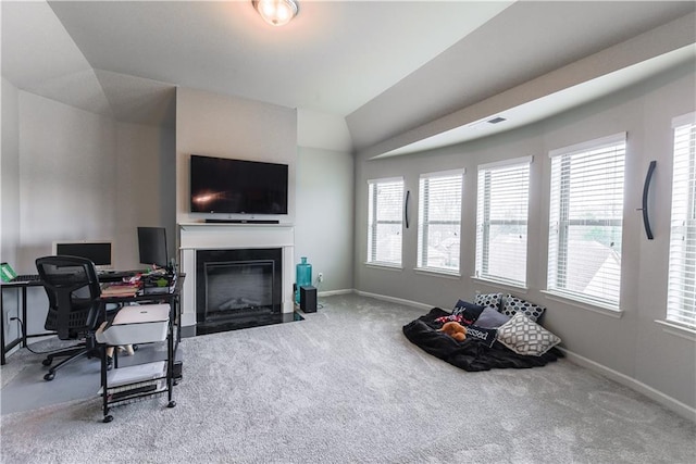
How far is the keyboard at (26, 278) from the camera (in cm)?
296.9
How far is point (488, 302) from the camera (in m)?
3.777
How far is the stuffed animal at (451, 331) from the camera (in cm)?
336.5
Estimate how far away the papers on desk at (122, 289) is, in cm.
251.8
